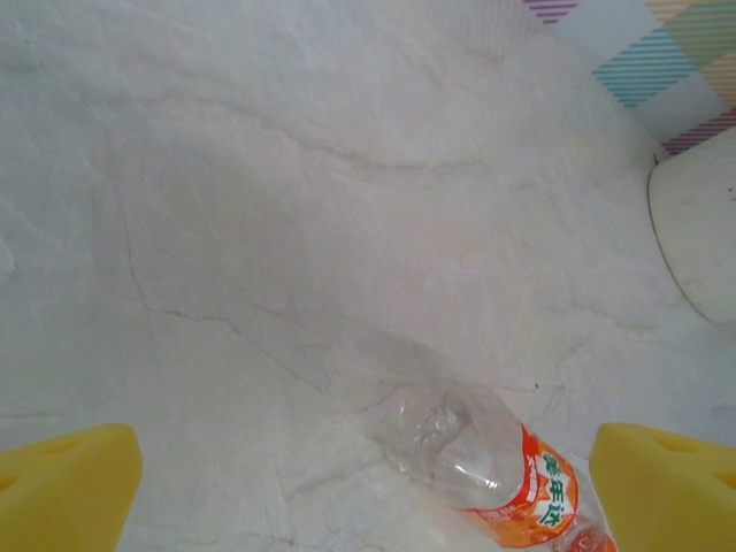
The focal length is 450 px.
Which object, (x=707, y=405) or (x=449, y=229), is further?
(x=707, y=405)

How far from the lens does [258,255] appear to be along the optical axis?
0.746 ft

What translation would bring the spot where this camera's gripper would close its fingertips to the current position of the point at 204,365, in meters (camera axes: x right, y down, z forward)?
(-0.070, 0.003, 0.105)

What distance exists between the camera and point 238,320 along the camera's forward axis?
0.696 ft

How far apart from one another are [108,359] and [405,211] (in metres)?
0.19

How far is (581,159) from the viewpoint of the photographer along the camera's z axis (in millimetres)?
470

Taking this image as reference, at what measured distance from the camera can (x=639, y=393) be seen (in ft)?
1.32

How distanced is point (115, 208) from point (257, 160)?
7.7cm

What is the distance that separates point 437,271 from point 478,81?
0.20 meters

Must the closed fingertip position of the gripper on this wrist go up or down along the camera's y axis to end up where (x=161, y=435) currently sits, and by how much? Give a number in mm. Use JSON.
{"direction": "down", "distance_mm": 28}

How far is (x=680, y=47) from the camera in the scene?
0.53 m

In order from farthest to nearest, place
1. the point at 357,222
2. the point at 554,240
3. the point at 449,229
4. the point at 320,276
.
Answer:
the point at 554,240 → the point at 449,229 → the point at 357,222 → the point at 320,276

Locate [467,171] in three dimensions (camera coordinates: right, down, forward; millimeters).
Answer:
(82, -82, 349)

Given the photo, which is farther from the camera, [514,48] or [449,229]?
[514,48]

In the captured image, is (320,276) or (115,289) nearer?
(115,289)

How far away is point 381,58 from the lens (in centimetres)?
32.8

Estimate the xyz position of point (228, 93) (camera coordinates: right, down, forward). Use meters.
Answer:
(-0.072, -0.100, 0.244)

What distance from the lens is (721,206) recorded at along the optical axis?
46.3 centimetres

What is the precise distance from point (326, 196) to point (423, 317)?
95mm

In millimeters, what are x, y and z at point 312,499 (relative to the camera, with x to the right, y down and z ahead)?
(-23, 103, 208)

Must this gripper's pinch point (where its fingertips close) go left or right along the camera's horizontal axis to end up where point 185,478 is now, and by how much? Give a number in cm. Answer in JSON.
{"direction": "left", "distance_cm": 7.2}

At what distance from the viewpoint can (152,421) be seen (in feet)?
0.59

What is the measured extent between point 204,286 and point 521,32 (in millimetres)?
448

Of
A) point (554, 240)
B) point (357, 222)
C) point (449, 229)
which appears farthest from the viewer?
point (554, 240)

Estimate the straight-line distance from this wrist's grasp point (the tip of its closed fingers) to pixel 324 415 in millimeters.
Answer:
136

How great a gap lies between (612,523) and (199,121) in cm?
23.2

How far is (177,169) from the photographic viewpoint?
8.49 inches
